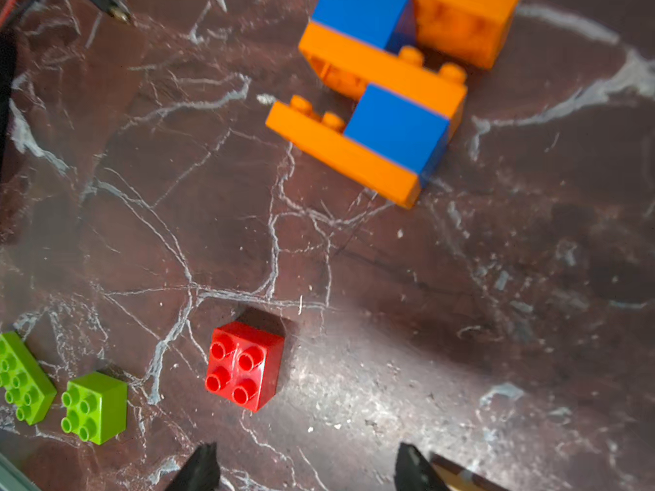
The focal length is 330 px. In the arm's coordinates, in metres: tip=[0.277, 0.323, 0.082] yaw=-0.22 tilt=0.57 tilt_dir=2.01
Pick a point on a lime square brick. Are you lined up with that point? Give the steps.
Lime square brick: at (95, 396)
Spot straight below the gripper: (358, 381)
Gap right in the image ≈ -0.160 m
Gap up in the image ≈ -0.026 m
Image right, in the arm's axes = (cos(yaw), sin(yaw)) = (cos(-0.22), sin(-0.22)) = (0.976, -0.218)
Image up, in the arm's axes = (-sin(yaw), cos(yaw)) = (0.218, 0.976)
Move = gap right · image right + gap up · image up = -0.160 · (0.976, -0.218) + (-0.026) · (0.218, 0.976) = (-0.162, 0.010) m
Target = tip + move = (0.277, 0.323) + (-0.162, 0.010) = (0.115, 0.333) m
Length of the move = √((-0.162)² + 0.010²) = 0.162 m
Lined up (within 0.02 m)? 0.162 ≥ 0.02, so no
